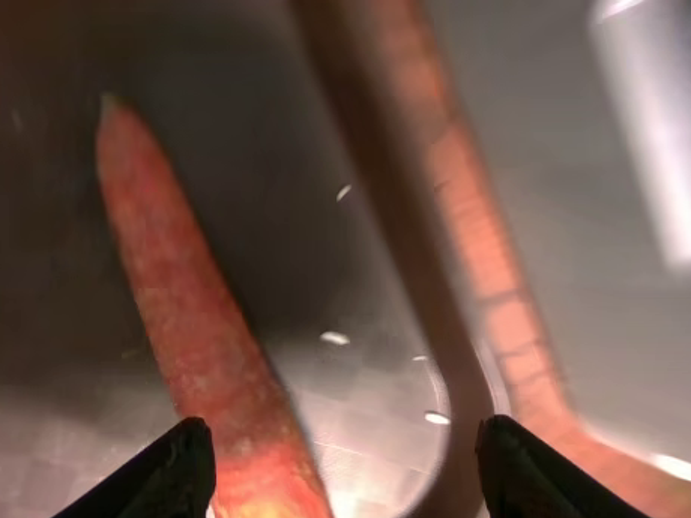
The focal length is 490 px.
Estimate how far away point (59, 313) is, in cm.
12.2
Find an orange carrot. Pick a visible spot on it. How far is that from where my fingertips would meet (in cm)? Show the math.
Where the fingertips would meet: at (337, 443), depth ~ 9.5 cm
Orange carrot: at (196, 331), depth ~ 10.8 cm
Ahead = object depth - fingertip depth = 10.8 - 9.5 = 1.3 cm
Right of the fingertips ~ -3.1 cm
Down from the fingertips ~ -2.0 cm
Total distance = sqrt(ahead**2 + right**2 + down**2) = sqrt(1.3**2 + (-3.1)**2 + (-2.0)**2) = 3.9 cm
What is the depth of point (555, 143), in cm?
12.0
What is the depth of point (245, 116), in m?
0.13
